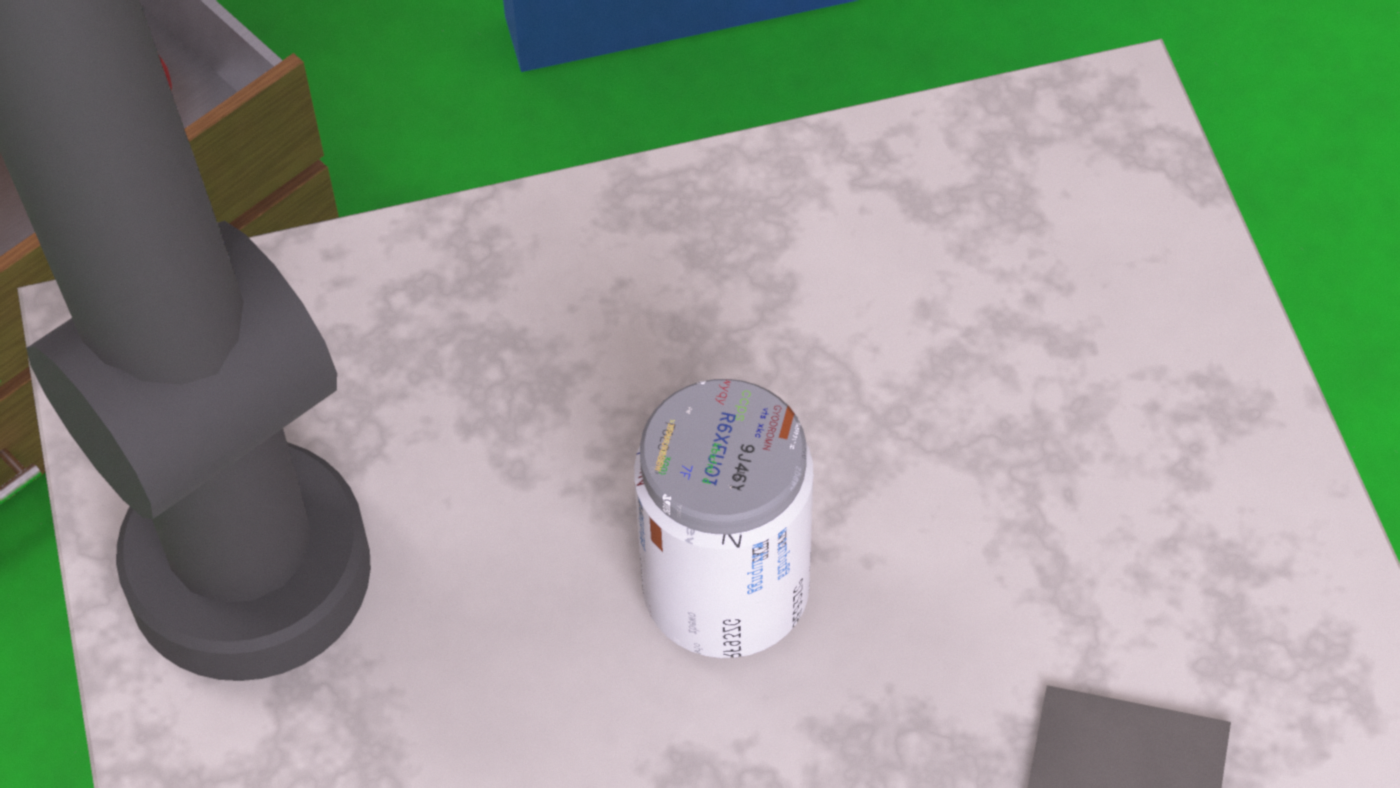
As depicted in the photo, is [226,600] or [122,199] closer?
[122,199]

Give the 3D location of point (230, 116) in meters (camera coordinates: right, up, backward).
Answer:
(-0.344, 0.204, -2.021)

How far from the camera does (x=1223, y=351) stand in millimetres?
1334

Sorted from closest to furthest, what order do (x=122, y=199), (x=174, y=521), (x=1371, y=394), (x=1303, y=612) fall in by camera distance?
(x=122, y=199) < (x=174, y=521) < (x=1303, y=612) < (x=1371, y=394)

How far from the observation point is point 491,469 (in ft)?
4.285

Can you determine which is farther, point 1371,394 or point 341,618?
point 1371,394

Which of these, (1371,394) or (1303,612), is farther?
(1371,394)

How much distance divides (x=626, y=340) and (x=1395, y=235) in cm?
109.1

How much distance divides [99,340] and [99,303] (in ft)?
0.088

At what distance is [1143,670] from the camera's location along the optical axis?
4.079 ft

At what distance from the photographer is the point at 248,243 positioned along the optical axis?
1110 millimetres

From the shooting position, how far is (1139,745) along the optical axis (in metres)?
1.218

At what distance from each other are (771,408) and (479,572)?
0.608 feet

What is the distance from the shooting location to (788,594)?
121.8 centimetres

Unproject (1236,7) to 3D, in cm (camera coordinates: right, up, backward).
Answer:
(46.3, 33.4, -237.9)

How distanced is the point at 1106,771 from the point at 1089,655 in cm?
6.0

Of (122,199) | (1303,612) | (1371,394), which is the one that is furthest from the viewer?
(1371,394)

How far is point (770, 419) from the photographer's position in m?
1.169

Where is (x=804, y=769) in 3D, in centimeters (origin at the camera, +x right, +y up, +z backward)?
(4.6, -16.6, -122.0)

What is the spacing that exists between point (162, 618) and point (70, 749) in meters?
0.841

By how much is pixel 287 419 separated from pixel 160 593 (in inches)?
5.86

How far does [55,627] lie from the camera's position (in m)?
2.076

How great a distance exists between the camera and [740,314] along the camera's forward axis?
135.1 cm
